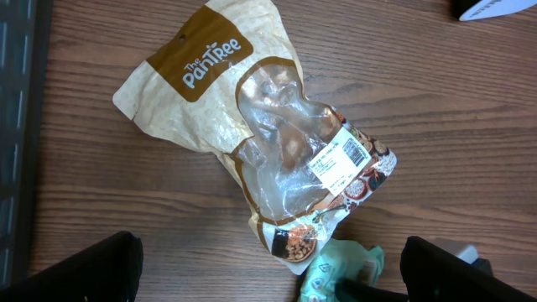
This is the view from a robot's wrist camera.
Operator: Sighting down the gripper, is the barcode at (355,151) within 4 cm of that line? (yes/no)
Robot: No.
Operator: how far ahead along the gripper direction is the barcode at (355,151)
(Unit: cm) A rough figure will do. Leave out the unit.
Robot: 14
